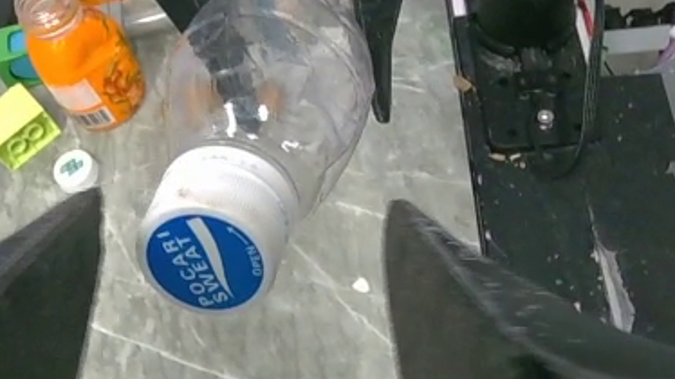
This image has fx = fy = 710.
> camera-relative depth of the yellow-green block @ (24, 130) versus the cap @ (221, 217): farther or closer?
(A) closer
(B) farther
(B)
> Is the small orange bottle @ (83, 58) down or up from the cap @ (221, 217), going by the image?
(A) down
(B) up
(B)
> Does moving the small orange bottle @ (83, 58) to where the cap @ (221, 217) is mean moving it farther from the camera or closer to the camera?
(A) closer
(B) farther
(A)
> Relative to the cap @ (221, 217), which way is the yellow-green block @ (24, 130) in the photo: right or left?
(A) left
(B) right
(A)
